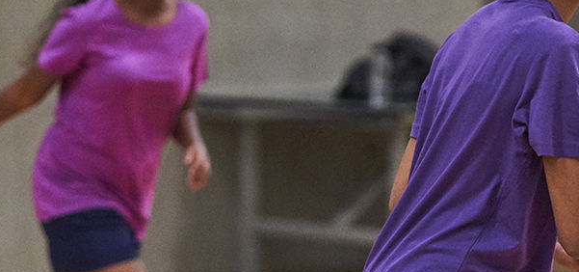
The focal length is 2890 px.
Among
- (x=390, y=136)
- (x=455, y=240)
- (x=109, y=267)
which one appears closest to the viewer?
(x=455, y=240)

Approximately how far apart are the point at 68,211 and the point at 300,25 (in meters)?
8.59

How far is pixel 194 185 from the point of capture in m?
8.57

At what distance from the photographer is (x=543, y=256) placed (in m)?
4.58

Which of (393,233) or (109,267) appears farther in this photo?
(109,267)

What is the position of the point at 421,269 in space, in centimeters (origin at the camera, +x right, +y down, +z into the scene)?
(20, 21, 446)

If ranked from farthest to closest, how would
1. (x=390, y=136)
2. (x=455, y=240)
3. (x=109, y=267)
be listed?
1. (x=390, y=136)
2. (x=109, y=267)
3. (x=455, y=240)

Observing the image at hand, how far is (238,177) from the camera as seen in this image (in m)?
16.3

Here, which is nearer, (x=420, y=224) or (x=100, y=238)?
(x=420, y=224)

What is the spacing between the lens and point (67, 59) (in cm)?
838

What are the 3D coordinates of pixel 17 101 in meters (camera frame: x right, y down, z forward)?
(-0.80, -0.10, 8.52)

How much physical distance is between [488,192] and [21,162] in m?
10.6

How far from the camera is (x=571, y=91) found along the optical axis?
4.32 metres

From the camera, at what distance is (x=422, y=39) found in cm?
1582

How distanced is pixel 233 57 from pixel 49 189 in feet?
26.4

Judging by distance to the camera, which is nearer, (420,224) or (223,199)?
(420,224)

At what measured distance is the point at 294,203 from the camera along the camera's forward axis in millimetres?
16803

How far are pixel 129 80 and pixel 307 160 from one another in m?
8.48

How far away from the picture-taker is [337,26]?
55.6 feet

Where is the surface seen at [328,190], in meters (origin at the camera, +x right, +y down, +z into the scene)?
(0.23, 0.32, 17.06)

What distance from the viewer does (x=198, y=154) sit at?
28.1ft

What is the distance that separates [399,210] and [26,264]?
10.4 metres

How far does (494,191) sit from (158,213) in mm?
11405
